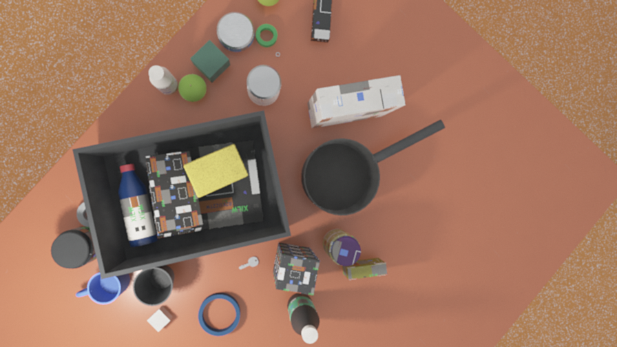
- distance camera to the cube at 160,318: 44.8in.
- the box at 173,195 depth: 42.0in.
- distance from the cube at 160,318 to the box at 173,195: 11.5in.
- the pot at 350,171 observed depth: 47.9in.
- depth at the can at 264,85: 42.9in.
